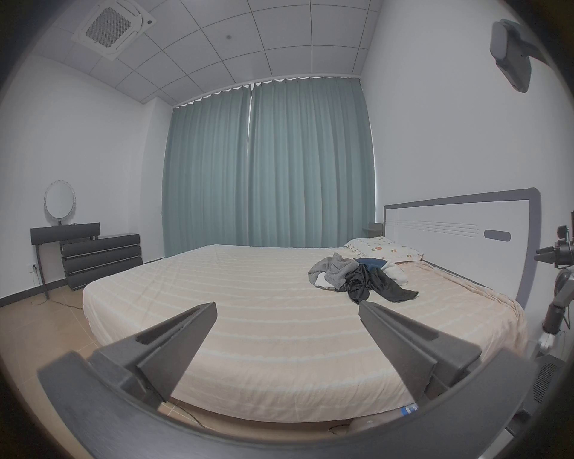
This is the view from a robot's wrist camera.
How far away does the surface at 407,178 sit from the point where this was shot?
I'd say 1.09 meters.

how far away is the surface at 169,195 from the camera in this shot
Its depth is about 2.19 meters.

whats closer to the camera the surface at 270,344 or the surface at 362,125
The surface at 270,344 is closer.

depth from camera for the surface at 346,156
I'd estimate 1.82 meters.

For this image, determine the depth of the surface at 283,369.
The surface at 283,369 sits about 0.27 meters away.

